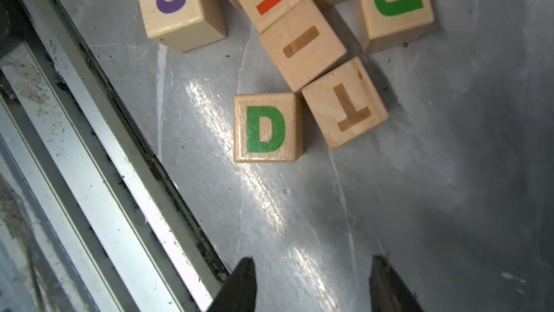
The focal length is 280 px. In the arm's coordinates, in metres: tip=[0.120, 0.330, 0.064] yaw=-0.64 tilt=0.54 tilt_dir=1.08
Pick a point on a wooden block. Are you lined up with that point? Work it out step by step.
Wooden block: pixel (269, 116)
Where the gripper would land: (315, 222)
Offset right in the picture ≈ -0.020 m
Offset up in the picture ≈ 0.052 m
Picture right, in the arm's axes = (cos(yaw), sin(yaw)) = (cos(-0.64), sin(-0.64)) = (0.802, -0.597)
Picture up, in the arm's axes = (-sin(yaw), cos(yaw)) = (0.597, 0.802)
Move = offset right × picture right + offset up × picture up = -0.020 × (0.802, -0.597) + 0.052 × (0.597, 0.802) = (0.015, 0.054) m
Goal = tip + move = (0.120, 0.330) + (0.015, 0.054) = (0.135, 0.384) m
Distance to move = √(0.015² + 0.054²) = 0.056 m
Lined up (within 0.02 m)? 0.056 ≥ 0.02, so no
